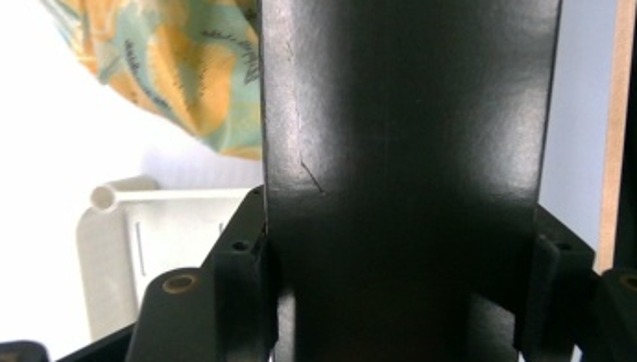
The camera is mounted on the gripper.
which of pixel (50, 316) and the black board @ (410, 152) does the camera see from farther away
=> pixel (50, 316)
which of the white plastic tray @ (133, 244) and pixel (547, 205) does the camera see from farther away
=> the white plastic tray @ (133, 244)
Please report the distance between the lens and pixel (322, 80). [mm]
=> 73 millimetres
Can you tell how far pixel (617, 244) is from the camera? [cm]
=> 26.7 centimetres
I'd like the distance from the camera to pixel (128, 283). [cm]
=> 25.7 centimetres
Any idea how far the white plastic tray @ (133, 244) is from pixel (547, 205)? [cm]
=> 24.6 centimetres
